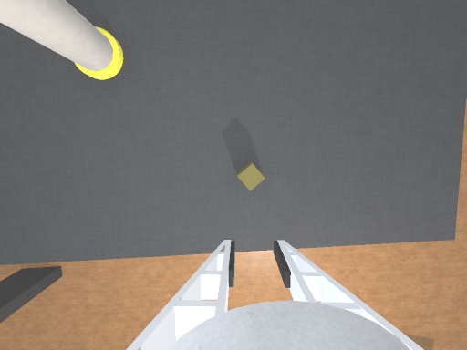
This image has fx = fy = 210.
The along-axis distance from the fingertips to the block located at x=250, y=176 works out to 28.3 cm.
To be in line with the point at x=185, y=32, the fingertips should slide 11.5 cm left.
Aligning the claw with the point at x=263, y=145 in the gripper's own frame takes 4.2 cm right and 7.0 cm up.
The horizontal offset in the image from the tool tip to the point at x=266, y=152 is 5.0 cm right.
